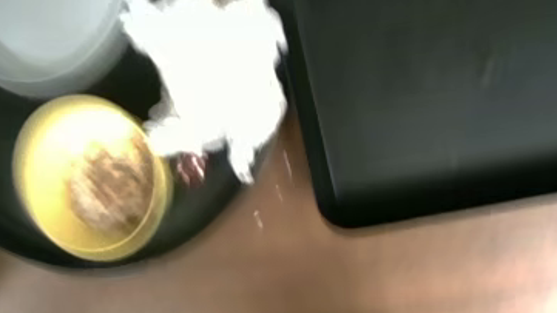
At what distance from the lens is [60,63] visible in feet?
1.36

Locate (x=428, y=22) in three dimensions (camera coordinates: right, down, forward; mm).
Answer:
(107, -96, 362)

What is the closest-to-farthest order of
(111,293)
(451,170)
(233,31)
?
(233,31)
(451,170)
(111,293)

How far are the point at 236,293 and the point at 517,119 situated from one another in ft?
0.84

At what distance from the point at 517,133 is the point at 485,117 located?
25 mm

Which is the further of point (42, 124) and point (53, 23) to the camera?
point (53, 23)

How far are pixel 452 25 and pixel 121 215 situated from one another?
0.29 metres

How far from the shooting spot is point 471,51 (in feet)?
1.18

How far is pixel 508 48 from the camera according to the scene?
0.35 meters

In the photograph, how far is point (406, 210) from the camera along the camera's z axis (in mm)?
383

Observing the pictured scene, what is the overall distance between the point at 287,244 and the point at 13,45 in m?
0.29

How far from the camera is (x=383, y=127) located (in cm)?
37.8

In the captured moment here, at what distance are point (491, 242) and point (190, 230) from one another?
0.770 feet

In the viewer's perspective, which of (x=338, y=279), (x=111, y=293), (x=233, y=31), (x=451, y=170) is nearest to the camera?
(x=233, y=31)

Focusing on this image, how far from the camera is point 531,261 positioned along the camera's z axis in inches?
14.69

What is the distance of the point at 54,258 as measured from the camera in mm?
431

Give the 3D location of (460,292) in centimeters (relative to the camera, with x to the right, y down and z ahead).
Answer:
(13.9, 10.4, 38.5)

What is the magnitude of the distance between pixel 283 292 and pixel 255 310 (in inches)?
1.18

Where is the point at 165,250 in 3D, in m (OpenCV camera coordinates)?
(-0.094, 0.079, 0.413)

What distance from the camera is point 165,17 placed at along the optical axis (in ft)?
1.19

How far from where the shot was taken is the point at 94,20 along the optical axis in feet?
1.33

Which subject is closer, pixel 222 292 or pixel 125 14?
pixel 125 14

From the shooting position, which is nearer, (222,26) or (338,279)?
(222,26)
